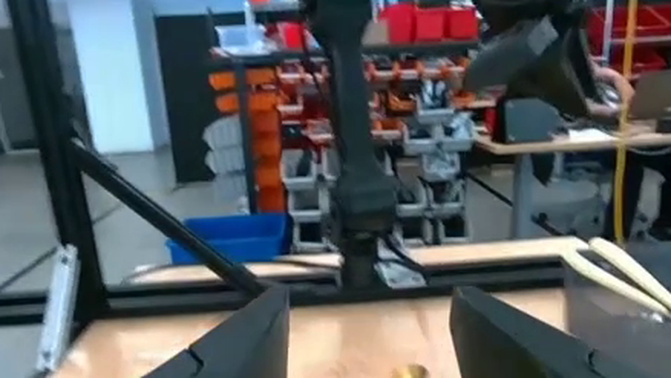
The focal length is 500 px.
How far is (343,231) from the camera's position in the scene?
635 mm

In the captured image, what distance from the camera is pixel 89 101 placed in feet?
16.95

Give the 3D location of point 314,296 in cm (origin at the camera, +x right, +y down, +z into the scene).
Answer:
(-2.7, 14.1, 64.2)

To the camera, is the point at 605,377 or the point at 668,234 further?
the point at 668,234

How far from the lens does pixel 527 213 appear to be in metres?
2.61

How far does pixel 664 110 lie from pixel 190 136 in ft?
11.14

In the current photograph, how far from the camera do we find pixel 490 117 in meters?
2.25

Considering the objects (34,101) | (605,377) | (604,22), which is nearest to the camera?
(605,377)

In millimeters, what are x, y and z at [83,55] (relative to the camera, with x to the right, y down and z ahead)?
(-2569, -1350, 5063)

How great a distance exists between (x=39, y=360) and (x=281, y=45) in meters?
2.27

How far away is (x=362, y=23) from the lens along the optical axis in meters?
0.62

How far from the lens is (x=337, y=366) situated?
51.2 centimetres

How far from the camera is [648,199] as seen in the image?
2.97 metres

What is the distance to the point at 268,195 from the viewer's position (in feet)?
9.01

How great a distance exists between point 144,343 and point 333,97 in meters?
0.38

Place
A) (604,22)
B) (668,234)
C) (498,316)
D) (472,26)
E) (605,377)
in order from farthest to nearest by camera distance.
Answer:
(604,22)
(668,234)
(472,26)
(498,316)
(605,377)

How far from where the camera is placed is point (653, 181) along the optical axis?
2930 millimetres

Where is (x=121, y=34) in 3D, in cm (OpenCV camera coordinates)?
(-214.6, -154.3, 501.4)

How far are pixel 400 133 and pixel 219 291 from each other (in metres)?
1.69

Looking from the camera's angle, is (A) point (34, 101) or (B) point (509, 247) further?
(B) point (509, 247)

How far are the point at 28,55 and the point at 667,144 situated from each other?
2539 millimetres

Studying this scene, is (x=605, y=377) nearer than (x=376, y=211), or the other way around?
(x=605, y=377)
